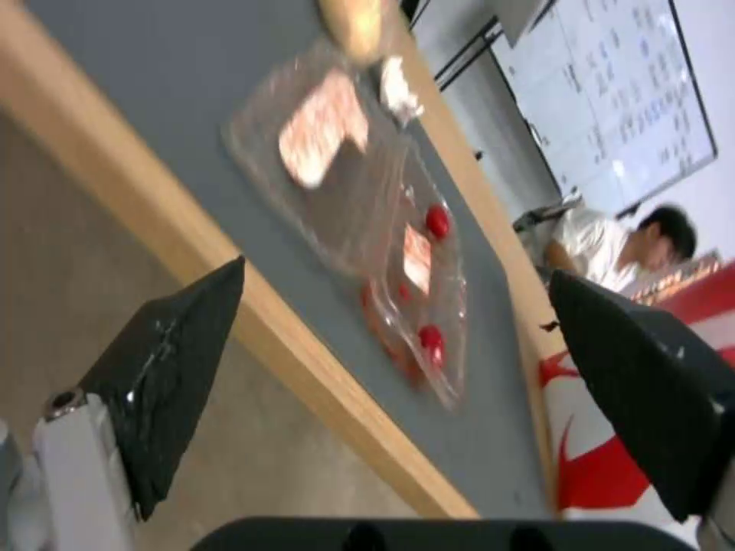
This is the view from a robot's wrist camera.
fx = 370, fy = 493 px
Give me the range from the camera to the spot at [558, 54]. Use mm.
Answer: 2578 mm.
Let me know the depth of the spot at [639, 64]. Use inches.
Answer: 100.4 in.
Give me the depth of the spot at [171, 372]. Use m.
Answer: 0.082 m.
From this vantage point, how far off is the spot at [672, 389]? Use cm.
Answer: 7.6 cm.
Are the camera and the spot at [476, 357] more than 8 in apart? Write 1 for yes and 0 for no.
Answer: 1
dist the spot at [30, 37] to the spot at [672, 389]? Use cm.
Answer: 23.1 cm.
